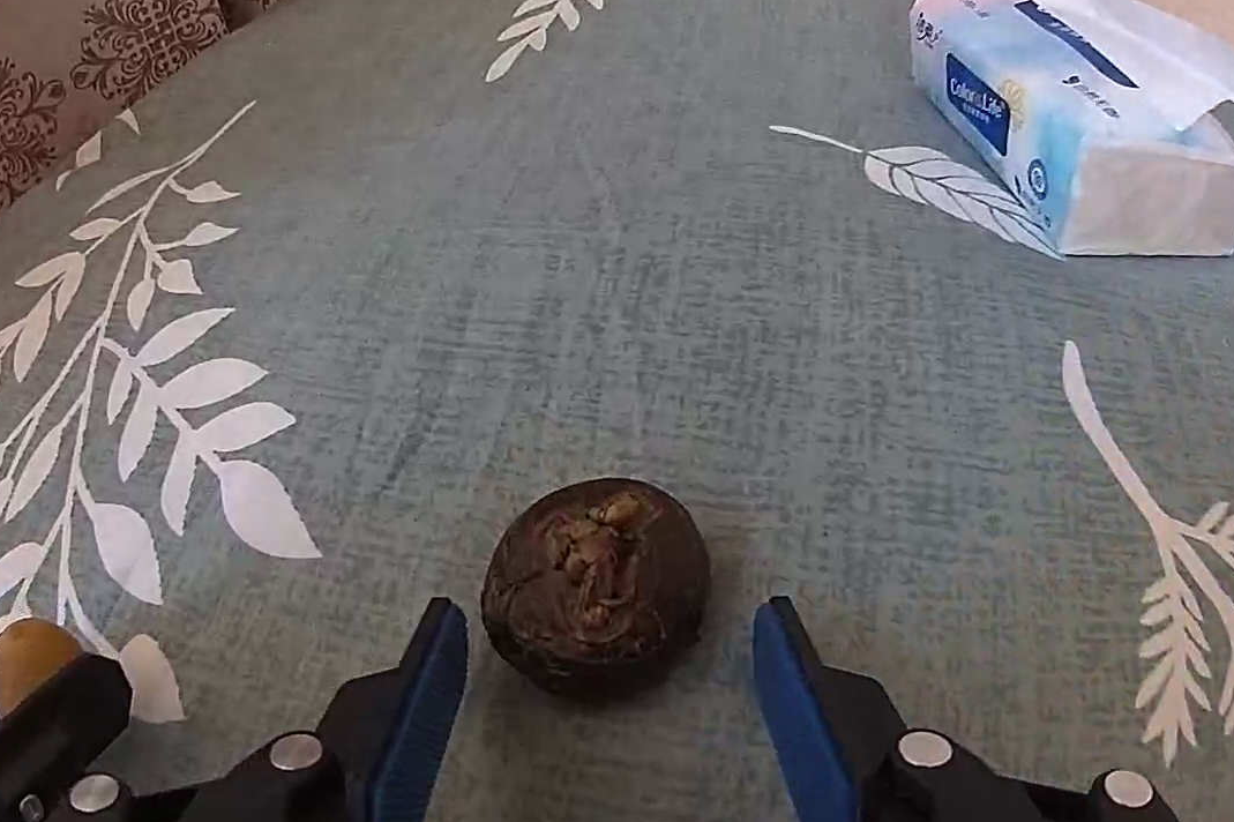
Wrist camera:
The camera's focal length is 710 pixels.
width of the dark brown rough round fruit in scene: 0.038 metres
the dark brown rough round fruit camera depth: 0.114 metres
